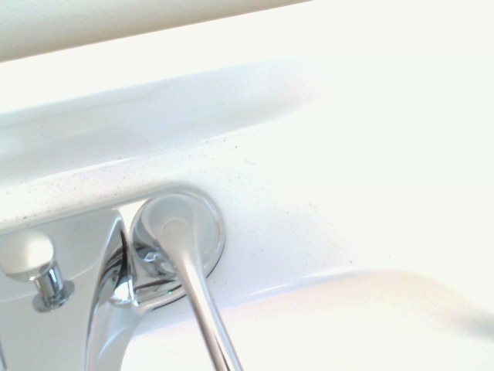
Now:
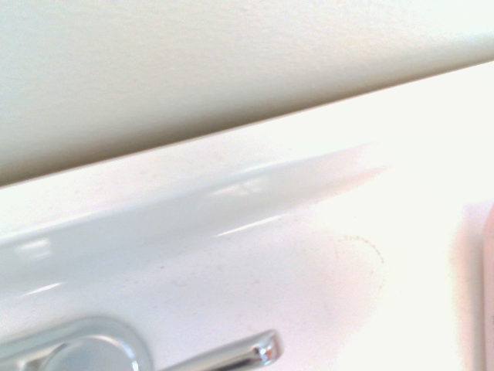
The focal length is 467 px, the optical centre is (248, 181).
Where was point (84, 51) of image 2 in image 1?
out of view
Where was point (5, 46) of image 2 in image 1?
out of view
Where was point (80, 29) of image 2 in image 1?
out of view
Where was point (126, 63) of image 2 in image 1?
out of view
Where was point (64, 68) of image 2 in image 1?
out of view
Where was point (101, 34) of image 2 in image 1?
out of view
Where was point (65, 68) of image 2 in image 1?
out of view
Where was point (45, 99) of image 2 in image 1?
out of view
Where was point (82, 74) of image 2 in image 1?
out of view
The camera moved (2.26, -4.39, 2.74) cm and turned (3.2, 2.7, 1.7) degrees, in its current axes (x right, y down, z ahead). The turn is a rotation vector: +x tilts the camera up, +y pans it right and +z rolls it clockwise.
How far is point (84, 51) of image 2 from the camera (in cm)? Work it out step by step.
Same point in image 1: out of view, so can't triangulate
Estimated depth ~ 21.5 cm
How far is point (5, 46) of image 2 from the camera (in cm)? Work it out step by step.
Same point in image 1: out of view, so can't triangulate
Estimated depth ~ 20.7 cm
